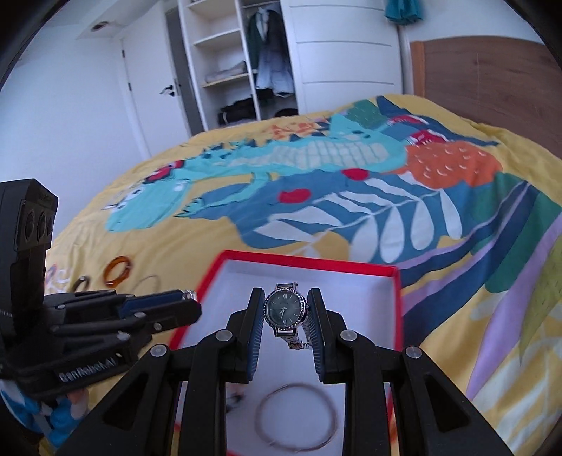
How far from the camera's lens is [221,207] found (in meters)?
0.41

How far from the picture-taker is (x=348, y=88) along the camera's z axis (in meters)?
1.12

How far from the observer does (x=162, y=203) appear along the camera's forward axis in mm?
497

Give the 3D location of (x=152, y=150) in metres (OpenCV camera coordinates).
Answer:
(-1.470, -0.986, 1.914)

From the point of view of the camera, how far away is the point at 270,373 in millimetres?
178

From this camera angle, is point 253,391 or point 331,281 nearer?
point 253,391

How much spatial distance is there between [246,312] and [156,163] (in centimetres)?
109.5

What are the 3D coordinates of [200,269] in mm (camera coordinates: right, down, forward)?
(-122, 43, 292)

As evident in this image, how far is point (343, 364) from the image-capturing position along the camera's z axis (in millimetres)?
66

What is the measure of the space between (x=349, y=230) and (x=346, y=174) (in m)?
0.18

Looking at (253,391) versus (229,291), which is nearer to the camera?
(253,391)

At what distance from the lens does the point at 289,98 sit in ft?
5.25

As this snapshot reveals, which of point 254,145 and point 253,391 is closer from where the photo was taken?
point 253,391

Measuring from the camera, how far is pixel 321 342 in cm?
7.7

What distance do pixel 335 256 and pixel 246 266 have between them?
111 millimetres

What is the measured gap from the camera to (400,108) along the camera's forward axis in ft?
2.02

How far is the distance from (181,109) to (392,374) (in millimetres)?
2028

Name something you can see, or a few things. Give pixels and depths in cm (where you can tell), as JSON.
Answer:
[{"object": "thin bangle", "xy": [299, 417]}, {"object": "wristwatch", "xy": [284, 308], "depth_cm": 10.6}, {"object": "wardrobe", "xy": [245, 63], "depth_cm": 117.7}, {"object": "wooden headboard", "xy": [492, 77]}]
